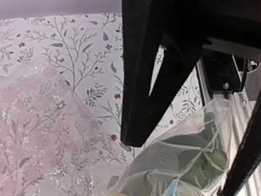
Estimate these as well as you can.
How far do you reckon point (x=20, y=52) is from point (x=53, y=150), in cm? Answer: About 25.3 centimetres.
Depth check: is point (x=20, y=52) in front of point (x=251, y=183) from the camera's point of view? Answer: no
What depth does the camera see point (x=158, y=86) at, in cm? Answer: Depth: 13.9 centimetres.
Let me know the depth of point (x=53, y=150). [cm] Answer: Around 38.3 centimetres.
Depth check: is point (x=96, y=12) in front of point (x=172, y=59) from the camera's point of view? Answer: no
Tell me how far into the scene point (x=200, y=48) sits, measured from the camera. [cm] Answer: The camera is 14.7 centimetres from point (x=200, y=48).
